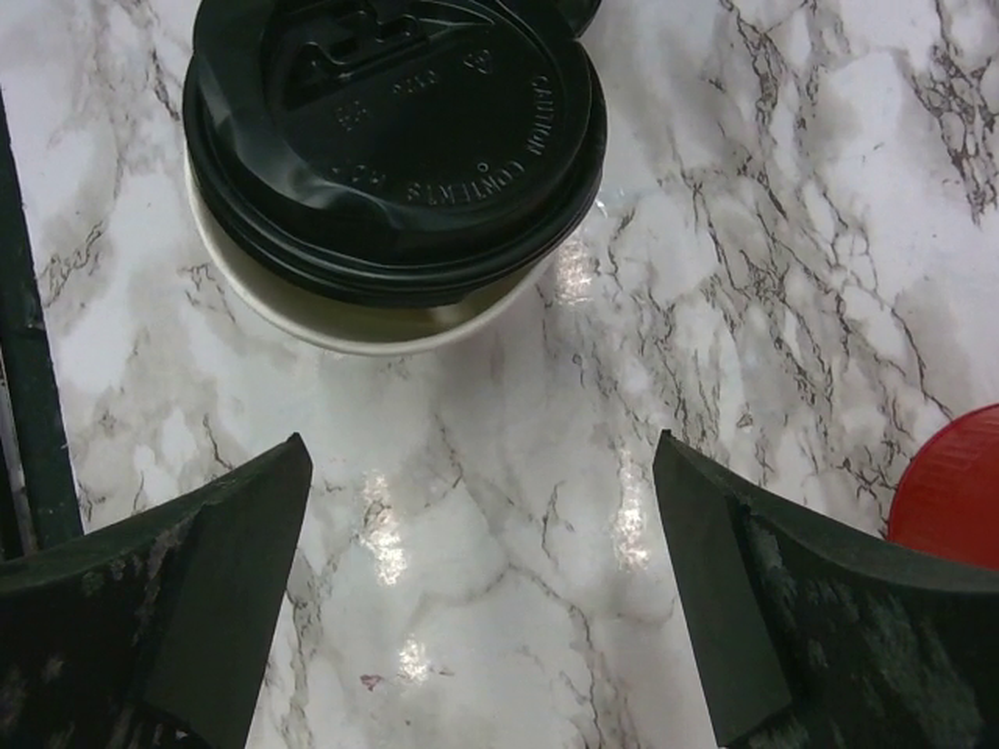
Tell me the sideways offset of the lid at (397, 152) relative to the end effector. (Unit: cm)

left by 1.4 cm

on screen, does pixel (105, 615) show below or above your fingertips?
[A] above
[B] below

[B]

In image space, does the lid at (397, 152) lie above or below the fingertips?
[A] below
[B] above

[B]

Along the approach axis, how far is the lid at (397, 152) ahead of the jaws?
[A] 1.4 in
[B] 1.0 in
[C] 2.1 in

[B]

